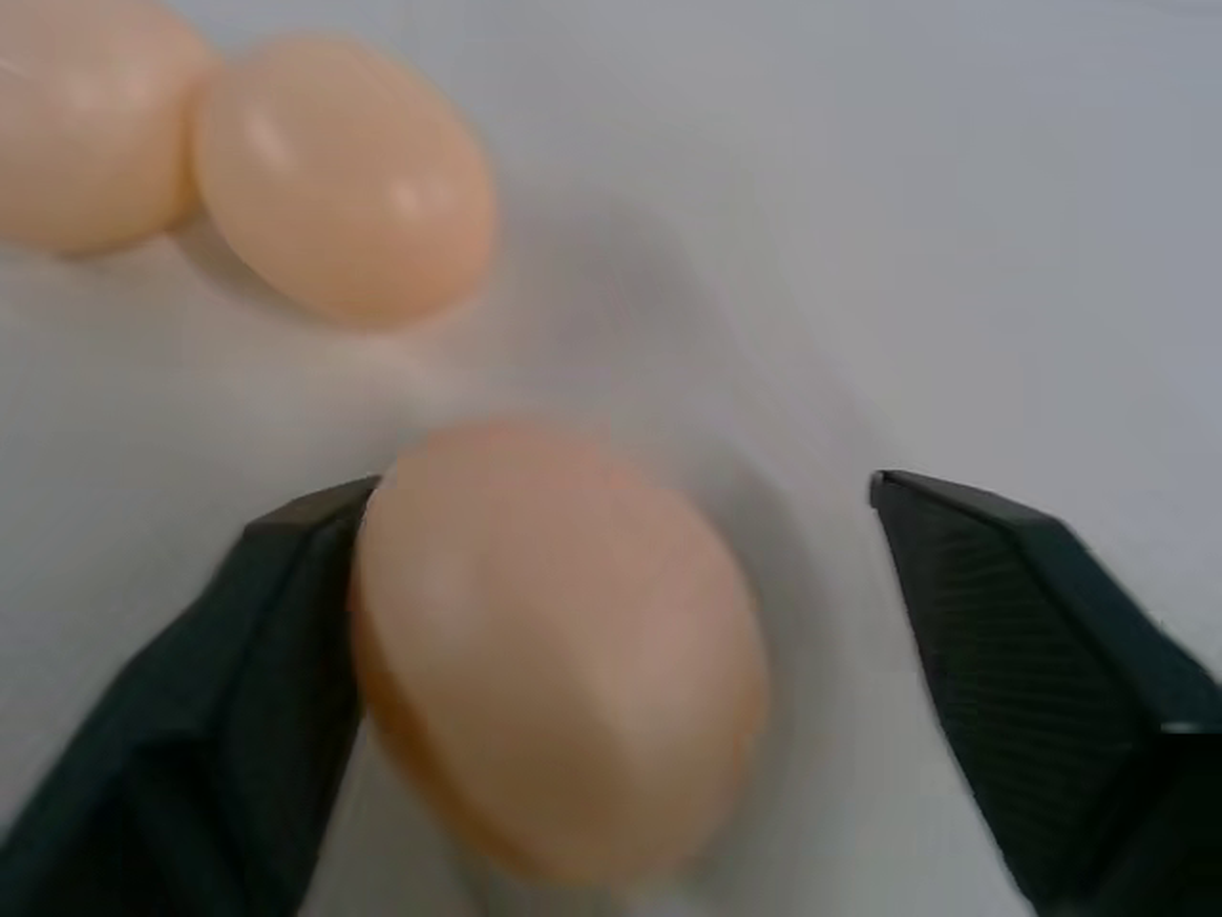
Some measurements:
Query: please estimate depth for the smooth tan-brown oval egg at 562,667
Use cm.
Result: 6.8 centimetres.
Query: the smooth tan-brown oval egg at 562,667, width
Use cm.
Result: 4.6 centimetres.
